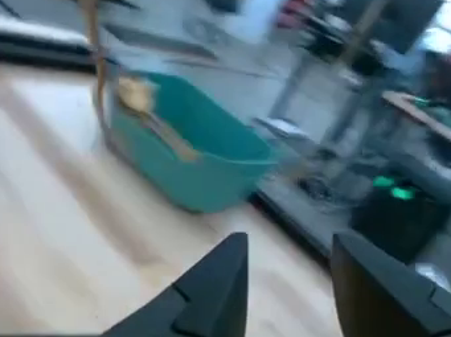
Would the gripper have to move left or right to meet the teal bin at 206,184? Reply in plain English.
With the gripper as reference, the teal bin at 206,184 sits to the left.
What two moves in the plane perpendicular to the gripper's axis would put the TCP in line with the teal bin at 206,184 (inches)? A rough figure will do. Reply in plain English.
In gripper coordinates, pointing the fingers straight at the teal bin at 206,184 calls for a shift of 2 inches left and 4 inches down.
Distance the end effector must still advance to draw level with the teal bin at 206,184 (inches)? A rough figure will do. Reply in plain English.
Along the gripper's pointing direction, the teal bin at 206,184 lies ahead of the fingertips by 13 inches.
